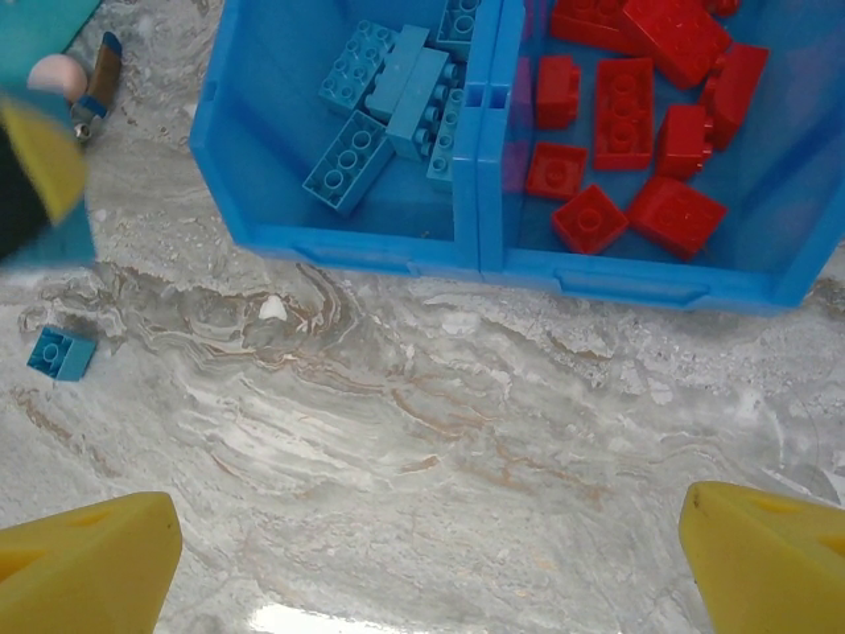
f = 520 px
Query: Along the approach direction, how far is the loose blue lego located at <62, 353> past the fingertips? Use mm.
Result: 256 millimeters.
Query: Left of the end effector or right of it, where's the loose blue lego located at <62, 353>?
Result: Left.
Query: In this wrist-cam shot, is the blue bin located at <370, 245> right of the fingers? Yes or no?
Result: No.
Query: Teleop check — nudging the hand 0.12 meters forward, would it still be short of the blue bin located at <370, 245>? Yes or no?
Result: Yes.
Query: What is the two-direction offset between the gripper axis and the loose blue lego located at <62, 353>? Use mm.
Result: Left: 263 millimeters, down: 110 millimeters.
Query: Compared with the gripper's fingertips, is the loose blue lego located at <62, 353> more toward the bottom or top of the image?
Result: Top.
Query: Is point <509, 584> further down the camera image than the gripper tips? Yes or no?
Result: Yes.
